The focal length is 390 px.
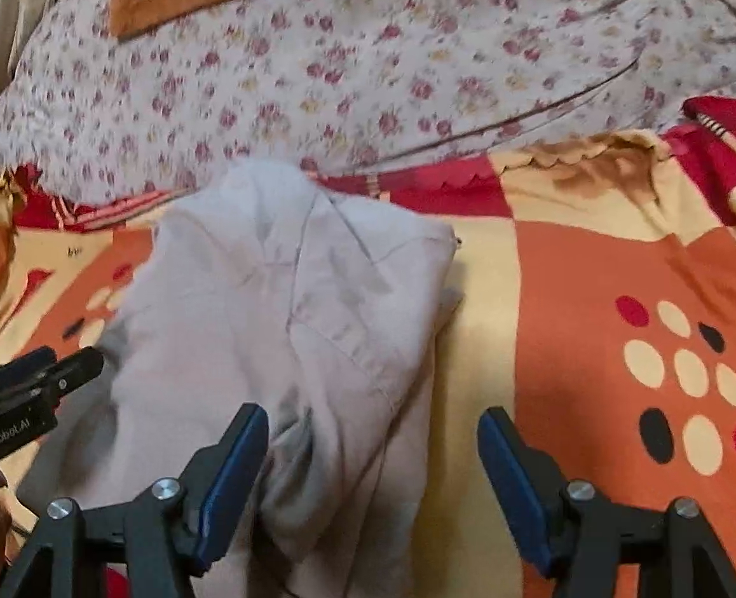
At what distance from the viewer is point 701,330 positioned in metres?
0.219

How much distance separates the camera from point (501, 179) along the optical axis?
0.408 metres

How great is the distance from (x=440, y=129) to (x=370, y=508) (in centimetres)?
41.5

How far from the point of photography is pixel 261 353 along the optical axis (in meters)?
0.174

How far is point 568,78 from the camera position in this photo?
1.265ft

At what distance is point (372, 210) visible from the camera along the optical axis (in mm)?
237

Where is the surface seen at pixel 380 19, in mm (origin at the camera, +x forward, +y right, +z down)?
(428, 16, -378)

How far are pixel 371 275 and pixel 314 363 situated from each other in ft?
0.211

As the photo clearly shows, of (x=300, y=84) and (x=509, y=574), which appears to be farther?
(x=300, y=84)

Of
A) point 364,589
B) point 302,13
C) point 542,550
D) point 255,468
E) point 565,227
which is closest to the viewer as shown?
point 542,550

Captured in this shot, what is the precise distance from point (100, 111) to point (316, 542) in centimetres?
72.6

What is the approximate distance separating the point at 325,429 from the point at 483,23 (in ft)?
1.712

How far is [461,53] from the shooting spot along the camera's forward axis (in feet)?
1.357

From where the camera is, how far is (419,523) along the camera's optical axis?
16.2cm

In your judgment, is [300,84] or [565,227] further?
[300,84]

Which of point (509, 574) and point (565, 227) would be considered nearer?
point (509, 574)

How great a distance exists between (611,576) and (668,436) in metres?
0.181

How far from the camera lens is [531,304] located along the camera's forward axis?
0.261 metres

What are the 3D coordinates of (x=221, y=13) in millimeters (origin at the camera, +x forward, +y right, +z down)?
(428, -214, -420)

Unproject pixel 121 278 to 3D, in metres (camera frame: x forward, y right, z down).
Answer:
(0.389, -0.287, -0.026)

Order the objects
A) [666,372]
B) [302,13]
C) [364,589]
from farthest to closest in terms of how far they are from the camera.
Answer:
[302,13]
[666,372]
[364,589]

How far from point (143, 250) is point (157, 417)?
349 mm

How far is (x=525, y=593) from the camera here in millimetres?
126
